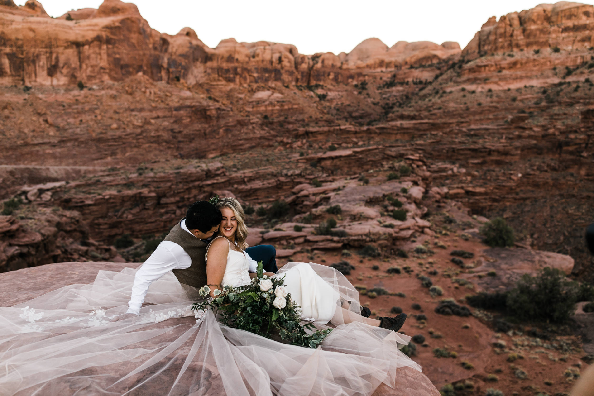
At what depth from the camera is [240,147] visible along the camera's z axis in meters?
41.2

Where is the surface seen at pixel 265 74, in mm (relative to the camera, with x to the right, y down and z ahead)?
(-5811, -22547, 52875)

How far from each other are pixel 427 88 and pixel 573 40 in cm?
1929

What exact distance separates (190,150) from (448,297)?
36840 millimetres

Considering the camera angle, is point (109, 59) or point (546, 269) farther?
point (109, 59)

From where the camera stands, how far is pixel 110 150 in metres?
34.1

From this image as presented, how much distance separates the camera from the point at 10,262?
37.7ft

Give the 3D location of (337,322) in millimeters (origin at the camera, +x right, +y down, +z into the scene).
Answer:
(481, 1475, 3426)

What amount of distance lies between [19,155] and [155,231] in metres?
18.7

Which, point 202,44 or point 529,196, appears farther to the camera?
point 202,44

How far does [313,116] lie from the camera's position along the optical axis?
4953cm

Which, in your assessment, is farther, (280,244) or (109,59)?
(109,59)

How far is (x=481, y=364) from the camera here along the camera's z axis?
22.3 ft

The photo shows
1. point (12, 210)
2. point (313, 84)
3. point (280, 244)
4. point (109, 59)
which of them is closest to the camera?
point (280, 244)

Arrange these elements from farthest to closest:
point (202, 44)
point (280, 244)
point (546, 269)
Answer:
1. point (202, 44)
2. point (280, 244)
3. point (546, 269)

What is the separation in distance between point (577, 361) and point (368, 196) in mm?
13006

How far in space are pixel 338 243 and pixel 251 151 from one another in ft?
97.4

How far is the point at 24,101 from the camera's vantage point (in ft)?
110

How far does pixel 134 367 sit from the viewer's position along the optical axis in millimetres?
2283

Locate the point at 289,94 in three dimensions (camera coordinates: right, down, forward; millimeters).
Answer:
(-1437, -18740, 52094)

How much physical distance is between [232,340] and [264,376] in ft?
2.10

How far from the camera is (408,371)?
2773mm

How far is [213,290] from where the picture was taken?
2.94 m
